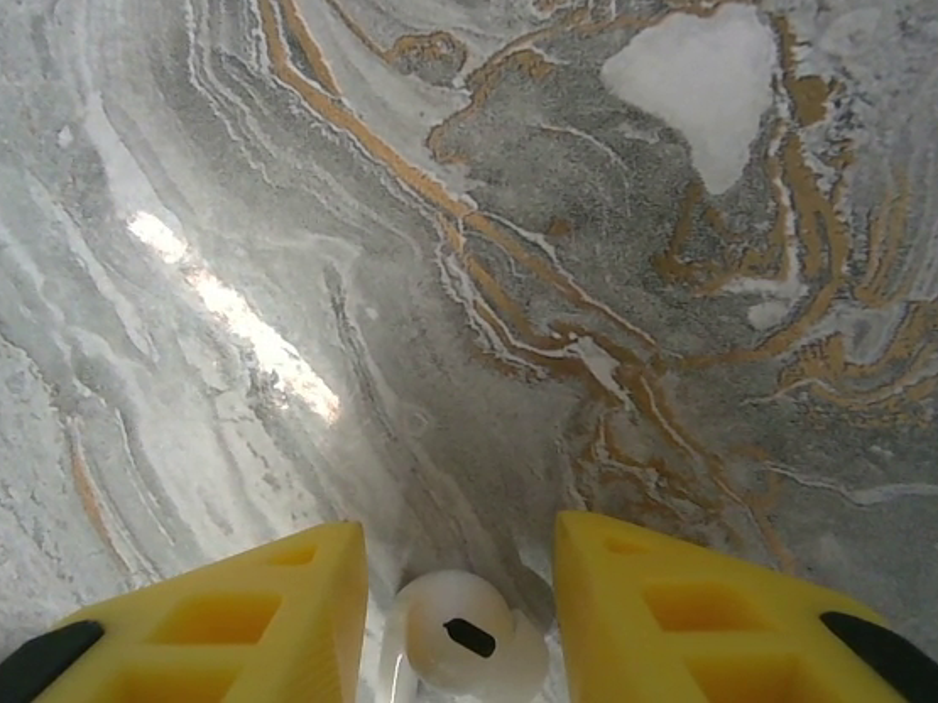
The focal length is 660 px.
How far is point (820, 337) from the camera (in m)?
0.082
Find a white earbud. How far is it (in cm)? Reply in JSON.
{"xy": [455, 636], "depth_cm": 8.7}
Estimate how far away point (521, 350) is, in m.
0.090
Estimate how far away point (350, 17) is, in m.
0.086
